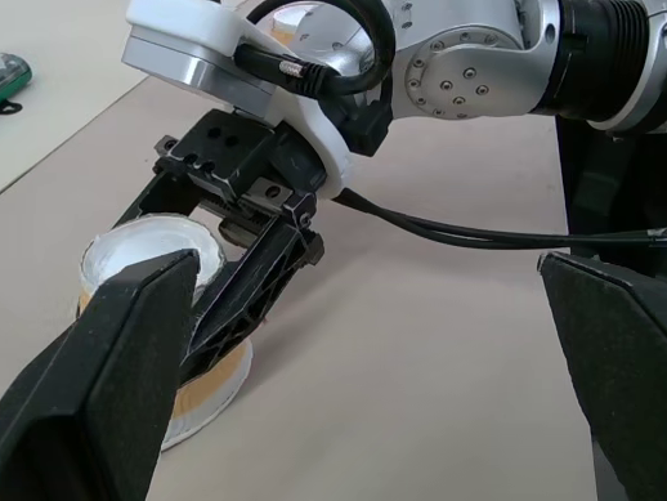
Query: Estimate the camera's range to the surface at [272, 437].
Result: 22.3 cm
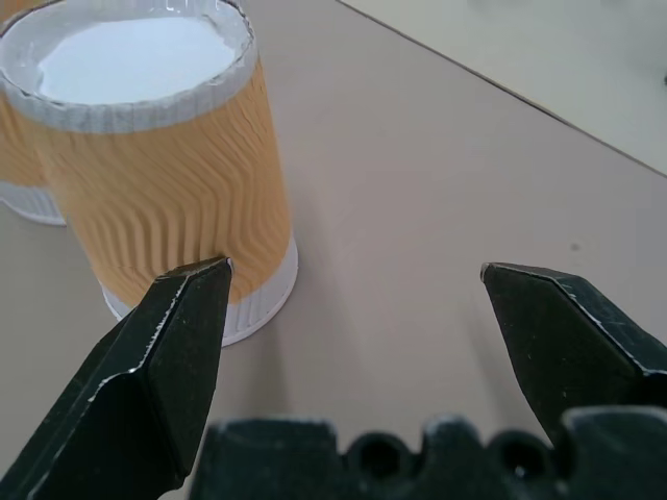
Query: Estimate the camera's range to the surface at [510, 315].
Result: 9.1 cm
